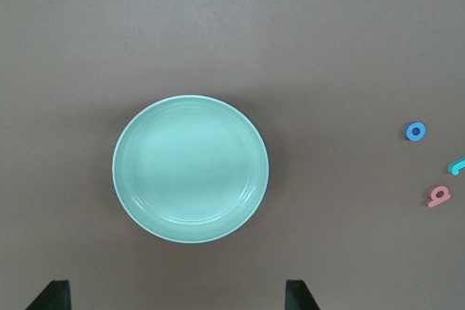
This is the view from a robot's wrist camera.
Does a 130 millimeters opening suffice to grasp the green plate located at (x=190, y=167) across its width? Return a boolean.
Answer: False
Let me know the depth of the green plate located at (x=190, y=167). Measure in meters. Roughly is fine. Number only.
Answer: 0.48
